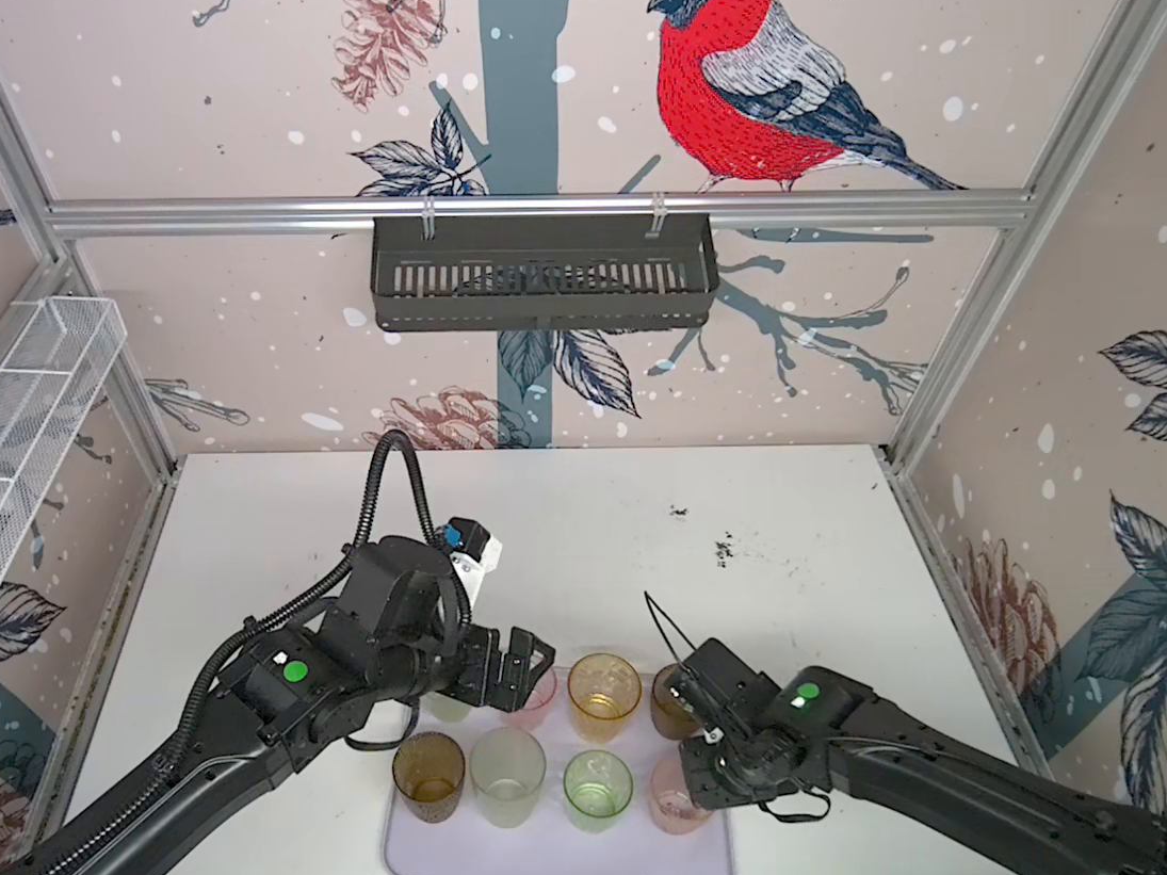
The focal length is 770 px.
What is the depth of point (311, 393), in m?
1.172
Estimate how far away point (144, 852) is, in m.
0.430
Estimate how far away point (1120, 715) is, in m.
0.830
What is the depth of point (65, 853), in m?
0.425
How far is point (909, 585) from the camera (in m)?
1.081
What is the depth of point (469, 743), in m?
0.815
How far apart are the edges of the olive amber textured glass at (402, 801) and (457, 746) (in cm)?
11.4
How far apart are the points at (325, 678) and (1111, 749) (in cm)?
86.1
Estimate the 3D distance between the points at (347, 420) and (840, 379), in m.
0.757
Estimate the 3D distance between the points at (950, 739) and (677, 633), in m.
0.276
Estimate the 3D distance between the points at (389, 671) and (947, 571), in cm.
94.4
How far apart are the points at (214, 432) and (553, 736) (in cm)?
71.0
